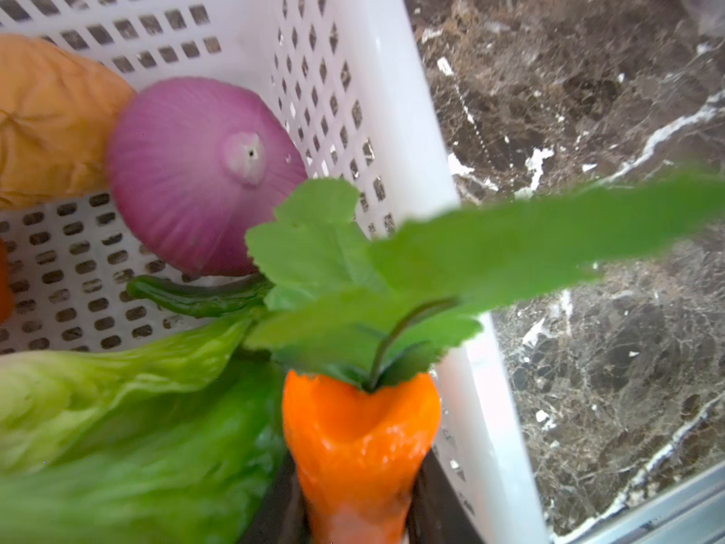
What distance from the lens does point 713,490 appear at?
21.9 centimetres

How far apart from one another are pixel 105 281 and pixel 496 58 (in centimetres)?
25.5

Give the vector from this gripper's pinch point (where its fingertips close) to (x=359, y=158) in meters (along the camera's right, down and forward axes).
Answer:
(0.001, -0.085, 0.004)

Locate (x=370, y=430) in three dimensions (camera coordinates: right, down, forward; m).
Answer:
(0.002, 0.031, 0.064)

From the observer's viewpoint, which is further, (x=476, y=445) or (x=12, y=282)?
(x=12, y=282)

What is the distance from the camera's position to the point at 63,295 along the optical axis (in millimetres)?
156

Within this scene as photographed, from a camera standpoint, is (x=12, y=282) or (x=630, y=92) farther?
(x=630, y=92)

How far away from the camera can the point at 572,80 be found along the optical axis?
0.653 feet

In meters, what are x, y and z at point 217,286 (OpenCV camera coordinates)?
(-0.073, 0.007, 0.153)

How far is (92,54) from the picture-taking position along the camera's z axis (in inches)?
5.15

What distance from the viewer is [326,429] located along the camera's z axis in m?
0.064

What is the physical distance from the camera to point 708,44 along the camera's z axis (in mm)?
213

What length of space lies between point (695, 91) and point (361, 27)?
0.893 ft

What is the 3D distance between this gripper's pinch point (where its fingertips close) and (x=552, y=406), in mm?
168

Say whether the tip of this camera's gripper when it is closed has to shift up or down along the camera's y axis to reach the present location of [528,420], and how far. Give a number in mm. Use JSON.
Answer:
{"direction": "down", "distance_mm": 39}

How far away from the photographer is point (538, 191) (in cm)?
19.7

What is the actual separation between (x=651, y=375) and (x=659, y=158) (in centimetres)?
13.8

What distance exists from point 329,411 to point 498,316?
6.22 inches

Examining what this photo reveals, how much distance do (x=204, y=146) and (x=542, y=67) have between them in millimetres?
210

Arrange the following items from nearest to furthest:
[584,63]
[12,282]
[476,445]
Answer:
[476,445] < [12,282] < [584,63]

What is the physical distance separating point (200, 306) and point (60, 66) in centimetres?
9.8

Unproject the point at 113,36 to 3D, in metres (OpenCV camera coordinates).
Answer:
(-0.107, -0.094, 0.128)

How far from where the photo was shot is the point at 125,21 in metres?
0.126

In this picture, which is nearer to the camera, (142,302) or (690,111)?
(142,302)

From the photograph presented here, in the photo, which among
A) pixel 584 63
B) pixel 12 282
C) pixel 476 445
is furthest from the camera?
pixel 584 63

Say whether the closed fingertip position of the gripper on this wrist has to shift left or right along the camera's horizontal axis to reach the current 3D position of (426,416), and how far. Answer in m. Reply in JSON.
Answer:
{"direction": "right", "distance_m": 0.017}

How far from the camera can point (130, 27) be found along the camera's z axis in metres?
0.128
